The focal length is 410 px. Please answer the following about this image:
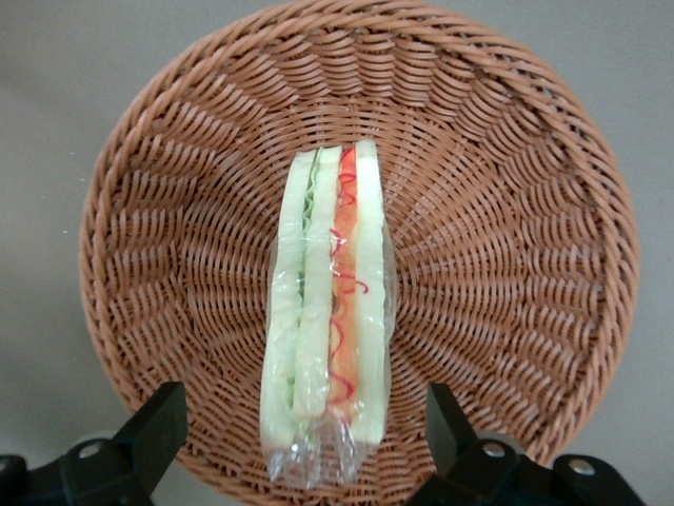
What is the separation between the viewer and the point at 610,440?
28.6 centimetres

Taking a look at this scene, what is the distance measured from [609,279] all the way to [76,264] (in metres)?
0.326

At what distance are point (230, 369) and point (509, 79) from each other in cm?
23.7

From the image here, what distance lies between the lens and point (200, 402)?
10.39 inches

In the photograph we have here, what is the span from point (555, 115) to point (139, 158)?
205 mm

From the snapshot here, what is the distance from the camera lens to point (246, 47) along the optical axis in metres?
0.191

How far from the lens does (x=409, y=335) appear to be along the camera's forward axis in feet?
0.856

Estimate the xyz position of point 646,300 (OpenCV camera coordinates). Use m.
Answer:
(0.197, 0.027, 0.262)

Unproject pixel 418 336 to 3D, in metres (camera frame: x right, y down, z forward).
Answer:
(0.050, 0.050, 0.261)

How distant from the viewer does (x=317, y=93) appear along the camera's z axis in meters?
0.229

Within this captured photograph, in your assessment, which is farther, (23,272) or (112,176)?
(23,272)

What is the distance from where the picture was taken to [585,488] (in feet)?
0.292

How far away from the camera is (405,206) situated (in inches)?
9.43

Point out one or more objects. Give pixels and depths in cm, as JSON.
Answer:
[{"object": "sandwich", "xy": [329, 317], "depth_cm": 16.6}, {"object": "basket", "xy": [527, 211], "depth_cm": 23.7}]

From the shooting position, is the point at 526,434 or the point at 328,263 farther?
the point at 526,434

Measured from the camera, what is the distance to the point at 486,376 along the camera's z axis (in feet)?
0.864

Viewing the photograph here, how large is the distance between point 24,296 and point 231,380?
0.527ft

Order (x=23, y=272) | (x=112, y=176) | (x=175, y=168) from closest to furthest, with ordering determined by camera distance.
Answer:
(x=112, y=176)
(x=175, y=168)
(x=23, y=272)
